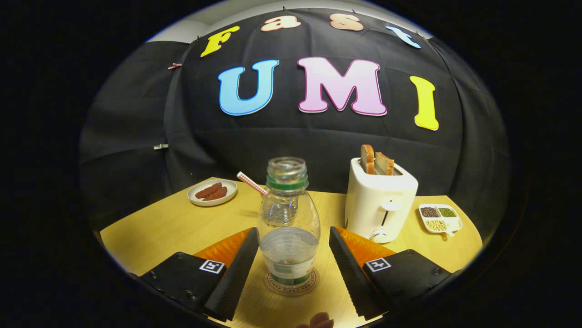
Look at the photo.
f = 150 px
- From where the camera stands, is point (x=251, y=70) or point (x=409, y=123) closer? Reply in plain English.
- In the comparison between point (x=251, y=70) and point (x=409, y=123), the closer to the camera is point (x=409, y=123).
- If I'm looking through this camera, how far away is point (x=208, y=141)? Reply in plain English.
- The z-distance from the camera to point (x=208, y=141) is 27.3 in.
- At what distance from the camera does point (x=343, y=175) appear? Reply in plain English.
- The camera is separated from point (x=343, y=175) by 22.1 in.
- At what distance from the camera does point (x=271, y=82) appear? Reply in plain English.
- From the lens, point (x=271, y=82) is about 20.3 in away.
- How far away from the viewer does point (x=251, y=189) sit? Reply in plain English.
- From where the picture was taken, point (x=251, y=189) is about 21.5 in away.
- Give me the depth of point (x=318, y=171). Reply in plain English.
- The distance between the lens and point (x=318, y=171) is 23.0 in.
